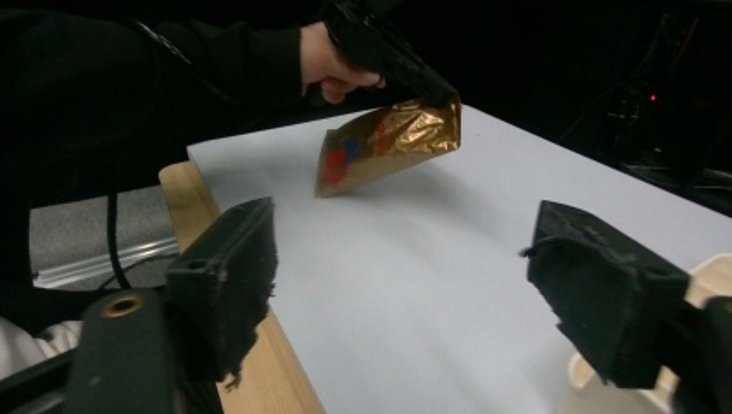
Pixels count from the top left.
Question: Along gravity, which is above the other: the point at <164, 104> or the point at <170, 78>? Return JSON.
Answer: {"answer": "point at <170, 78>"}

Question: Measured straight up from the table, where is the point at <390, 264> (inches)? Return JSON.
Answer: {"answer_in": 0.0}

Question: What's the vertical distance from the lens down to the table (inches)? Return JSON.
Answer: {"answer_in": 9.9}

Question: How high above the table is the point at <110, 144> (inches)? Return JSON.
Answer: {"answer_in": 4.1}

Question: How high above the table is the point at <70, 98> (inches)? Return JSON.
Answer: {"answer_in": 5.8}

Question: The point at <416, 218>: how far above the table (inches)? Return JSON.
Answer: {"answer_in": 0.0}

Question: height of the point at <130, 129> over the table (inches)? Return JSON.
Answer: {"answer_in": 4.4}

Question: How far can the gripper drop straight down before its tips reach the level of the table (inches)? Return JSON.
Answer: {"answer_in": 7.2}

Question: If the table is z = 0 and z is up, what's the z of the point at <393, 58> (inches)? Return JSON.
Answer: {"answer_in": 6.6}

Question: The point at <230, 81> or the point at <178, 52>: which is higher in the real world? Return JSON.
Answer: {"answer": "point at <178, 52>"}

